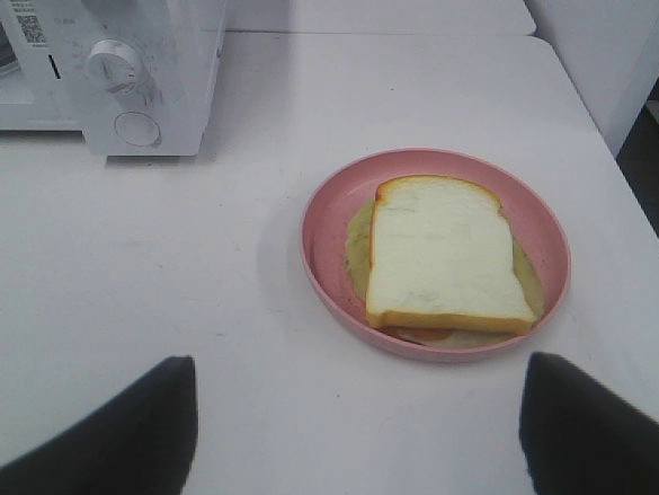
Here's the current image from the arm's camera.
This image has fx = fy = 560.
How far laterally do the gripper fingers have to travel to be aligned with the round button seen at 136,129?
Roughly 18.1 cm to the left.
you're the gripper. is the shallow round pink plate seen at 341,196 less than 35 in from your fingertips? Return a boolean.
True
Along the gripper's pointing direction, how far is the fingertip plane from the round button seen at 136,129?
That'd be 38.5 cm.
